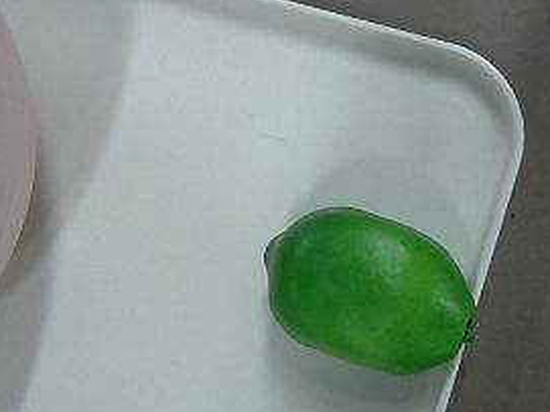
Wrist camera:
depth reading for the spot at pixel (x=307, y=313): 30.0 cm.
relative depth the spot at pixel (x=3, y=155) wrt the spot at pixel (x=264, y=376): -5.2 cm.
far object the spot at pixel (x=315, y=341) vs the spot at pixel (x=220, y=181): The spot at pixel (x=220, y=181).
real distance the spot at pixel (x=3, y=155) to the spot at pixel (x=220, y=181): 8.9 cm.
